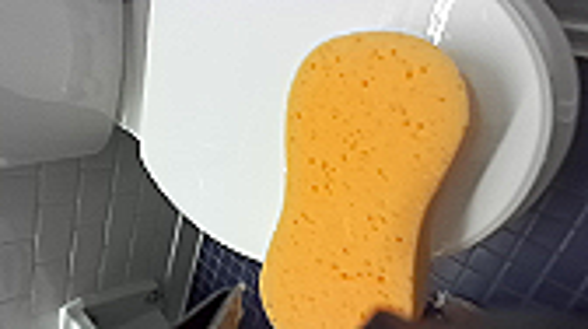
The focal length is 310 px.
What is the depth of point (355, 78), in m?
0.19
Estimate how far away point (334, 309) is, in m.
0.21
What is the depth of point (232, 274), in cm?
102.1
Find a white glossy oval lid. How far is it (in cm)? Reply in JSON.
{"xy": [229, 47], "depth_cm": 34.2}
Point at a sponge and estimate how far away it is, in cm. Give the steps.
Location: (379, 113)
Edge pixels: (288, 172), (433, 195)
Size in the image = sqrt((433 - 288)^2 + (195 - 172)^2) = 147 px
True size ≈ 9.4 cm
Depth = focal length * true size / size in the image = 310 * 9.4 / 147 = 19.8 cm
